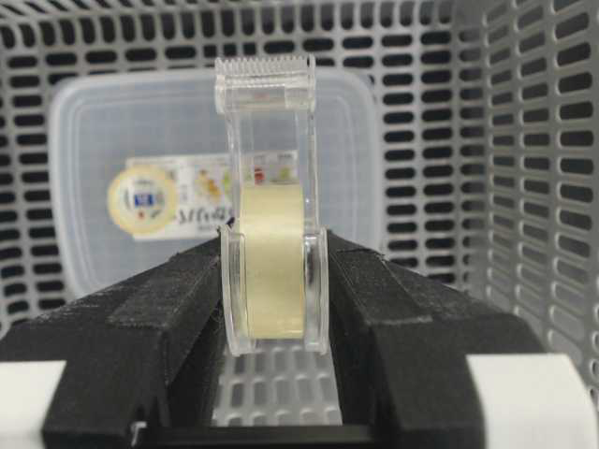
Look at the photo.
Operator: Compute the depth of pixel <45, 217> in camera coordinates.
[A] 1.621 m [B] 0.470 m [C] 0.873 m [D] 0.253 m
Robot: [B] 0.470 m
Operator: What depth would a depth sensor at the camera report for pixel <68, 36>?
[A] 0.450 m [B] 0.708 m
Robot: [A] 0.450 m
Operator: is pixel <433, 60> behind pixel <591, 273> depth-wise
[A] Yes [B] No
Robot: [A] Yes
Operator: Depth reading at pixel <498, 161>?
[A] 0.193 m [B] 0.293 m [C] 0.445 m [D] 0.127 m
Robot: [C] 0.445 m
Operator: What's the distance from my viewpoint to pixel <88, 35>?
[A] 0.451 m [B] 0.739 m [C] 0.275 m
Robot: [A] 0.451 m
Operator: What's the spatial distance between pixel <45, 217> and pixel <591, 273>?
[A] 0.210 m [B] 0.389 m
Robot: [B] 0.389 m
